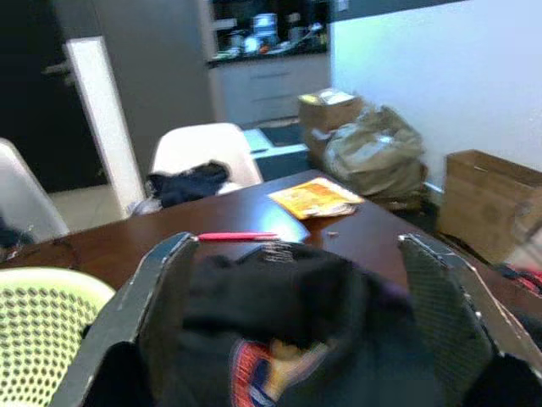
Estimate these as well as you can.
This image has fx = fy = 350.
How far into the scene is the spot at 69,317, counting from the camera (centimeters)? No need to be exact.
Roughly 35 cm.

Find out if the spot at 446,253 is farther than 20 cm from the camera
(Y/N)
N.

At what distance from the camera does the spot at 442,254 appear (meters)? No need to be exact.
Roughly 0.09 m.

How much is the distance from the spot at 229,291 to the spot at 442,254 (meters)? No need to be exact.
Roughly 0.14 m.

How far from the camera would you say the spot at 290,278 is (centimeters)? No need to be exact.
Roughly 20 cm.

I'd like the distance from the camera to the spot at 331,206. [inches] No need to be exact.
Roughly 23 in.

